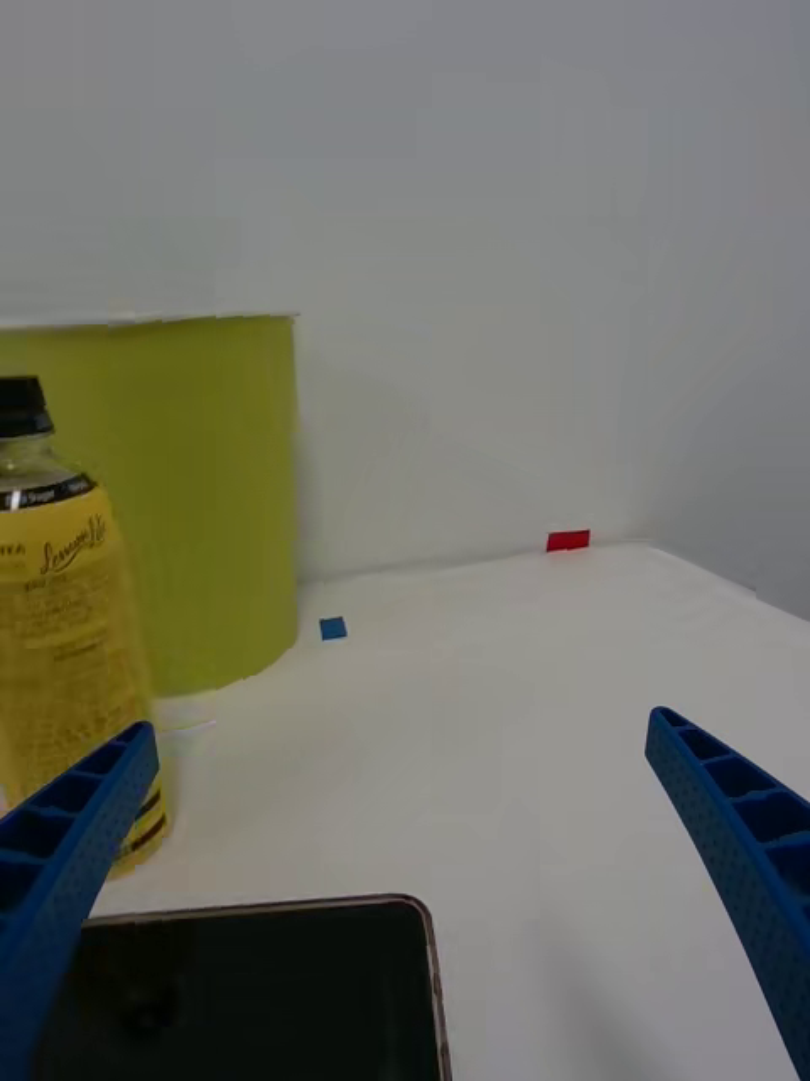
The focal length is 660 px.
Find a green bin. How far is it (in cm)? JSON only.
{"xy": [186, 490], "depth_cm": 38.5}
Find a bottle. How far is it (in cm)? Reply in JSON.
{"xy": [64, 651], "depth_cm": 24.3}
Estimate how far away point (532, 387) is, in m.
0.60
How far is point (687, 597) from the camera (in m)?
0.53
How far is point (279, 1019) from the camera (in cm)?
18.0
